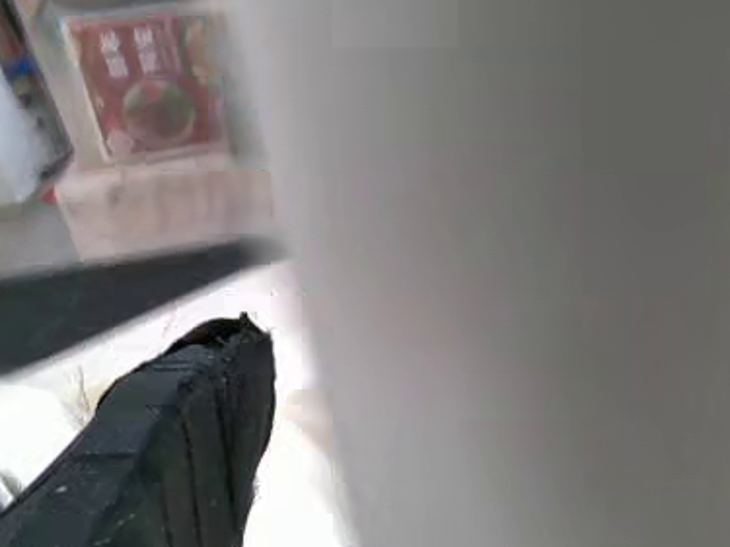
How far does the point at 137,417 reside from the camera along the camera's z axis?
76 mm

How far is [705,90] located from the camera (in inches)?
1.36

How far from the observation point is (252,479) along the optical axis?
0.096 meters

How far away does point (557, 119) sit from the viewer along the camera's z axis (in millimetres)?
36

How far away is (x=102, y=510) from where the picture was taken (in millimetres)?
64

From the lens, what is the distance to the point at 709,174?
0.036 m

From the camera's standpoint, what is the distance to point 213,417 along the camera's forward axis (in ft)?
0.274

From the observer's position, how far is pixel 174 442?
0.074 m

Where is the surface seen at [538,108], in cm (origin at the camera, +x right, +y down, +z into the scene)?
(0.8, -0.8, 3.6)

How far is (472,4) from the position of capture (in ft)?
0.113
